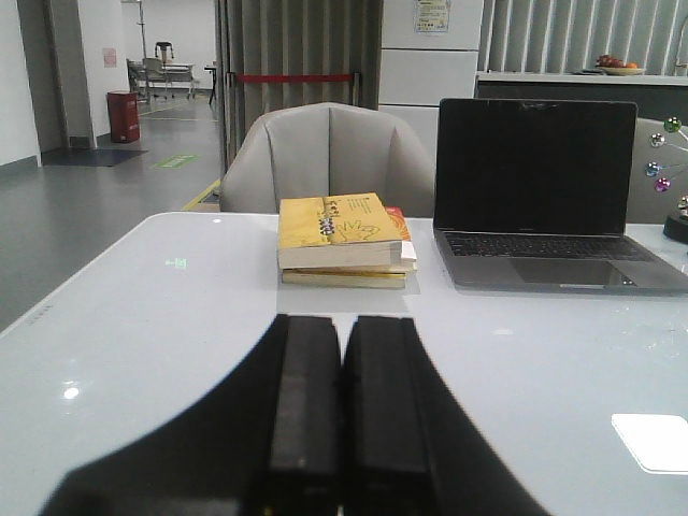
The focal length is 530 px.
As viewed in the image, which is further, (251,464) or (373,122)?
(373,122)

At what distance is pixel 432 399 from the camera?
0.09m

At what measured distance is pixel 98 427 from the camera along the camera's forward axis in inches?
15.83

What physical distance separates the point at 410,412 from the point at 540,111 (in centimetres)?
80.7

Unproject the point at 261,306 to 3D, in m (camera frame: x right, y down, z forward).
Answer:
(-0.094, 0.082, 0.597)

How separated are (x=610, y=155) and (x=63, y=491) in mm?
888

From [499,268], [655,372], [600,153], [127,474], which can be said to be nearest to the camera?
[127,474]

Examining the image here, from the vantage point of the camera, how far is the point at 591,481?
35.9 cm

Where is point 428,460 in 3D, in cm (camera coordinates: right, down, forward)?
(1.1, 3.0, 7.1)

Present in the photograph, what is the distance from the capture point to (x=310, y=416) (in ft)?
0.27

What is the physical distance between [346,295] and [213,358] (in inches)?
7.35

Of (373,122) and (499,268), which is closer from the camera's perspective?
(499,268)

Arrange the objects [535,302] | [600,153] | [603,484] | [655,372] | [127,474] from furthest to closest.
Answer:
[600,153] > [535,302] > [655,372] > [603,484] > [127,474]

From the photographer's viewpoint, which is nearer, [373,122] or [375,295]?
[375,295]

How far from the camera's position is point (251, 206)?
111.2 cm

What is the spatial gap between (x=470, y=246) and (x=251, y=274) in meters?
0.32

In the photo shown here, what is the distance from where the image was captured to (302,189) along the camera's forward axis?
1.19 metres

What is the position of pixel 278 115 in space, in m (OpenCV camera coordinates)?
(-0.149, -0.268, 1.191)

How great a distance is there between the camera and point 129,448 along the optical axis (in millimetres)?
66

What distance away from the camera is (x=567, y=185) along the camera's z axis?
824 mm

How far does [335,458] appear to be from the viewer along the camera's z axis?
7.3 cm

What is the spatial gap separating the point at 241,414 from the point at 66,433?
38.8cm

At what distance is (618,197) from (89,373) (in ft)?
2.50
